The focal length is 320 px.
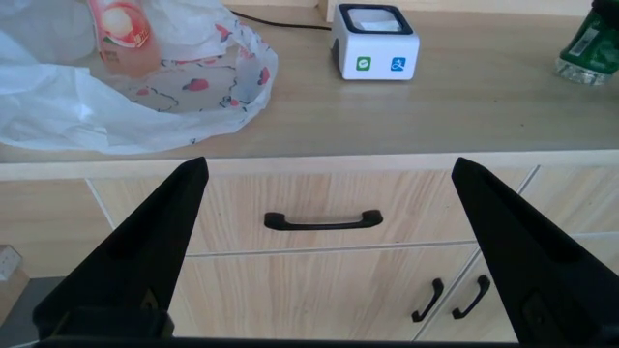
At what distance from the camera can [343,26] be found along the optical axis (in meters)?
0.389

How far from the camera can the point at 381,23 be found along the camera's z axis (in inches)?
15.81

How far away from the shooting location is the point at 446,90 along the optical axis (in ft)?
1.314

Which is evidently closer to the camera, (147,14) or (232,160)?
(232,160)

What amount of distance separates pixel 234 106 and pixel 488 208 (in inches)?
9.50

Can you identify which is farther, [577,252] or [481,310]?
[481,310]

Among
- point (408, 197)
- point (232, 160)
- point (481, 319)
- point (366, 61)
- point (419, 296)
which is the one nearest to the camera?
point (232, 160)

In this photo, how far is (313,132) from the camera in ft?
1.010

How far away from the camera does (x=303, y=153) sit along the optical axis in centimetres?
28.3

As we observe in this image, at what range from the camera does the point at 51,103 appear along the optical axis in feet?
0.669

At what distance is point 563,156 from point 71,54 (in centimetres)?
55.8

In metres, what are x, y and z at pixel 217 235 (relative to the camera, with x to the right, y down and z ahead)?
(-0.101, 0.061, 0.342)

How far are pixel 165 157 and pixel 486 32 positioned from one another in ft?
1.996

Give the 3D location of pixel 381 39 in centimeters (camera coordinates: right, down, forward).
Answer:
(8.5, -16.8, 37.9)

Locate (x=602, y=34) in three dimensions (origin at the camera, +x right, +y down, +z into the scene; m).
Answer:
(0.377, -0.188, 0.410)

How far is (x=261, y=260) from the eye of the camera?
38.3cm

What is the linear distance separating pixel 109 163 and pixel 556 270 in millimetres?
297

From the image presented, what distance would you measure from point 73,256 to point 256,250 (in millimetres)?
211

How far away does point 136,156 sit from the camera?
0.266 meters

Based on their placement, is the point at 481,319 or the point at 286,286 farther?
the point at 481,319

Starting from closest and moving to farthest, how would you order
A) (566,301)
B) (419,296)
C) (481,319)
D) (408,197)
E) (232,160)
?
(566,301)
(232,160)
(408,197)
(419,296)
(481,319)

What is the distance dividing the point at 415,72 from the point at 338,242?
0.833 ft

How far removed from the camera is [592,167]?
12.93 inches
